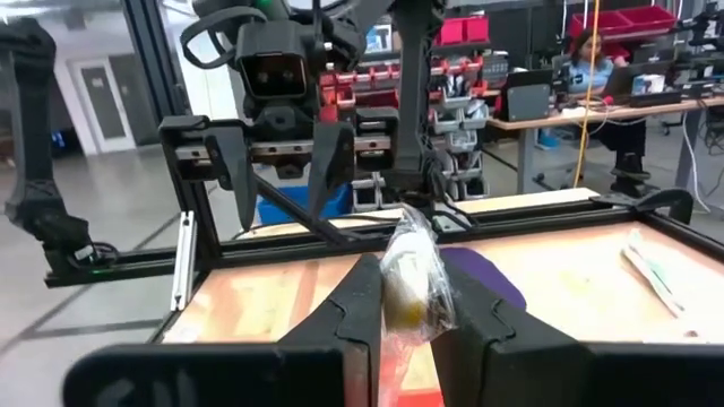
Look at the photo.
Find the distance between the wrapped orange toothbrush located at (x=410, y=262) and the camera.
Looks like 8.7 centimeters.
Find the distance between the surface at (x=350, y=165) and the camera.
Looks like 29.1 centimeters.
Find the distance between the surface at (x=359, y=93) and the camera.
Looks like 215.3 centimeters.
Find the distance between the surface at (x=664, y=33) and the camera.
Looks like 386.8 centimeters.
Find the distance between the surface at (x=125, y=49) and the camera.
Looks like 464.2 centimeters.
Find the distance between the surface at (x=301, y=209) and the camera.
Looks like 58.9 centimeters.
